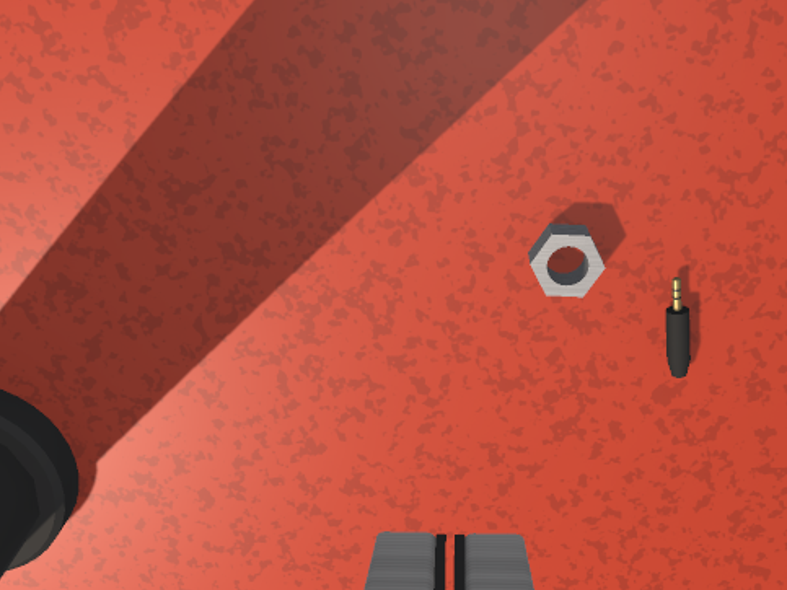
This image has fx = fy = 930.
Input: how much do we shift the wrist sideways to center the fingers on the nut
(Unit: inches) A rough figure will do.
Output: right by 2 inches
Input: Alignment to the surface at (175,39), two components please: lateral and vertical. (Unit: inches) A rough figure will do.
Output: left by 4 inches and up by 1 inch
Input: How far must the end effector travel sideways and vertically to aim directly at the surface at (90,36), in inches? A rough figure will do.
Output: left by 5 inches and up by 1 inch
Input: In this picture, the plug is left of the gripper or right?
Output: right
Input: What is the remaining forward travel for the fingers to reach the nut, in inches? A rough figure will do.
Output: 10 inches
